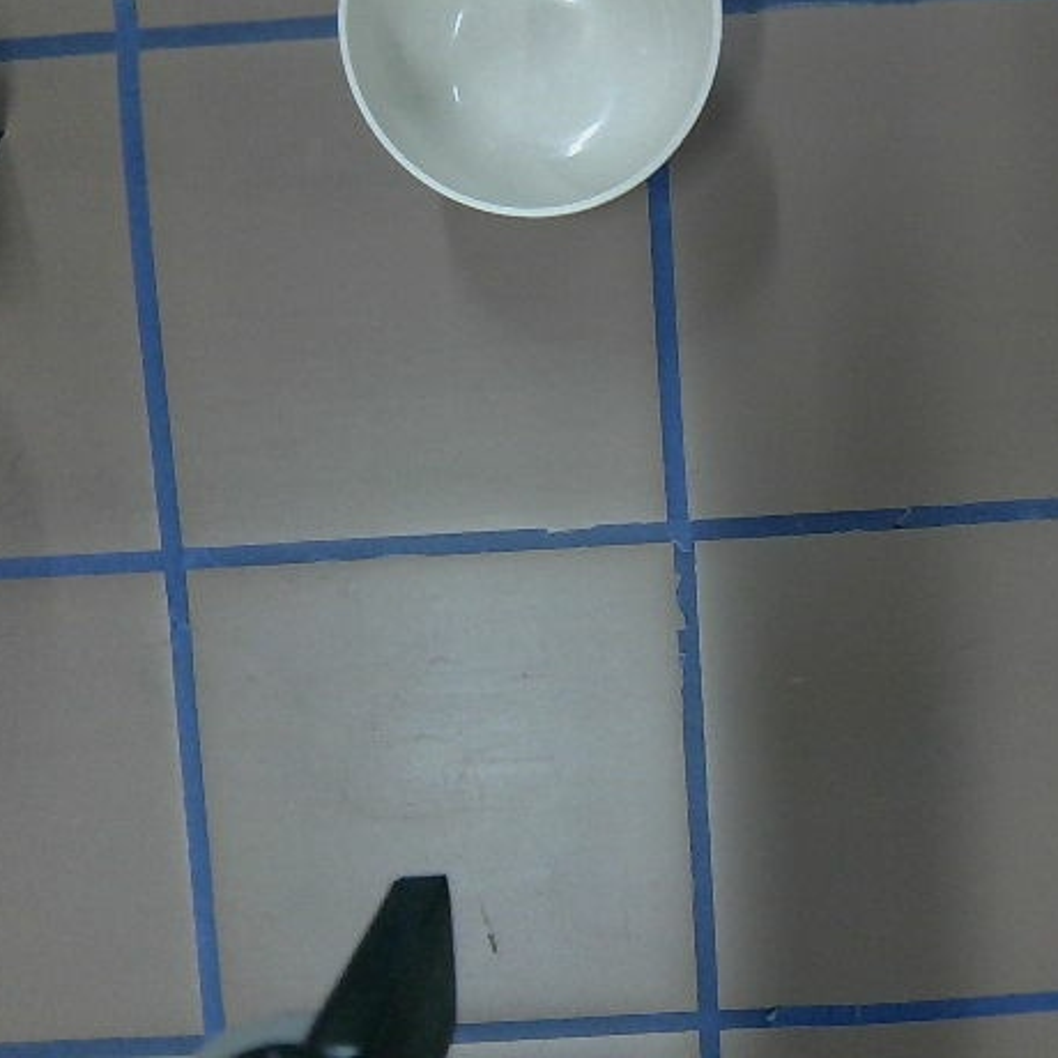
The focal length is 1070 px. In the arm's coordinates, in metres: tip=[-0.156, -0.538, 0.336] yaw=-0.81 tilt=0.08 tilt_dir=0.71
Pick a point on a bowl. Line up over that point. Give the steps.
Bowl: pixel (532, 81)
Going straight down, the gripper lands at: (719, 611)
Offset right in the image ≈ -0.078 m
Offset up in the image ≈ 0.241 m
Image right, in the arm's axes = (cos(yaw), sin(yaw)) = (cos(-0.81), sin(-0.81)) = (0.689, -0.724)
Image up, in the arm's axes = (-sin(yaw), cos(yaw)) = (0.724, 0.689)
Move = offset right × image right + offset up × image up = -0.078 × (0.689, -0.724) + 0.241 × (0.724, 0.689) = (0.121, 0.223) m
Goal = tip + move = (-0.156, -0.538) + (0.121, 0.223) = (-0.035, -0.315) m
Length of the move = √(0.121² + 0.223²) = 0.254 m
Already lined up (within 0.02 m)? 0.254 ≥ 0.02, so no
